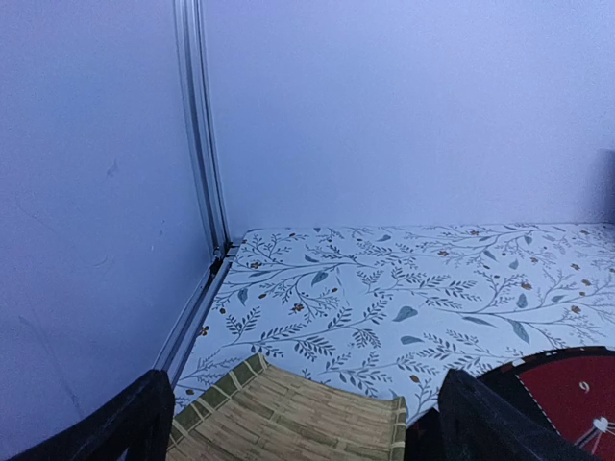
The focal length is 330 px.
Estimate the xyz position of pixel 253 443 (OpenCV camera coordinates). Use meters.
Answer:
(-0.036, 0.153, 0.194)

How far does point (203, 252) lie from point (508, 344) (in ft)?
1.41

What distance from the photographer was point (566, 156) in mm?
427

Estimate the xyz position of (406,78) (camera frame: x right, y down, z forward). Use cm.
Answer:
(14.3, -20.8, 41.3)

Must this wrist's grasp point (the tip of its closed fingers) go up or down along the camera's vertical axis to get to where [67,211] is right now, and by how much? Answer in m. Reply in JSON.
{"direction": "up", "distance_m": 0.063}

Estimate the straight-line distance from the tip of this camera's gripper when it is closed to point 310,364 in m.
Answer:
0.20

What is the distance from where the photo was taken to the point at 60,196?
0.665 ft

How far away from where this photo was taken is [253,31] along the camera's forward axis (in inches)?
15.75

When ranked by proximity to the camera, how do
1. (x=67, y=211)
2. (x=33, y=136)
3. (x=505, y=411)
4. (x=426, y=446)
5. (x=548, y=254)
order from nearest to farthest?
(x=505, y=411) → (x=33, y=136) → (x=426, y=446) → (x=67, y=211) → (x=548, y=254)

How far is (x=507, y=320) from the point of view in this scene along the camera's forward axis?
297 mm

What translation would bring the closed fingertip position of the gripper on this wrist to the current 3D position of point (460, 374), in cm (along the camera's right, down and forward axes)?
(4.6, -0.8, -1.0)

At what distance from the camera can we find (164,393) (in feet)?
0.29

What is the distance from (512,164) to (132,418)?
1.827 feet

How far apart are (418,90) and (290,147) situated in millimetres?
204

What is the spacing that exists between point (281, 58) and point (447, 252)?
0.36 metres

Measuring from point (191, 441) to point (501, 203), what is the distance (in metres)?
0.53

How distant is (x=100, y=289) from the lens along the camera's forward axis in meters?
0.25

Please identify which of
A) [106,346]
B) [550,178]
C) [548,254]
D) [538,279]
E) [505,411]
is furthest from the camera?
[550,178]

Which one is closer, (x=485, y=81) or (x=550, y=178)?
(x=485, y=81)

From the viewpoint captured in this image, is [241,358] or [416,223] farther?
[416,223]

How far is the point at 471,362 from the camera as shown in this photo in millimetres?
258

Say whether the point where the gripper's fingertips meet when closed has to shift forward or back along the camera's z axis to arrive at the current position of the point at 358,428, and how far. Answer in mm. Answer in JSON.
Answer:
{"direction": "forward", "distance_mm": 99}

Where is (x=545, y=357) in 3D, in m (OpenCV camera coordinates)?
(0.233, 0.127, 0.240)

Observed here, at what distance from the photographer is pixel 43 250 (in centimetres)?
18.4

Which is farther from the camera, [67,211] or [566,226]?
[566,226]

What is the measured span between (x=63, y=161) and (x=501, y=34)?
0.55m

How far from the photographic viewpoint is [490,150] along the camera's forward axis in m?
0.44
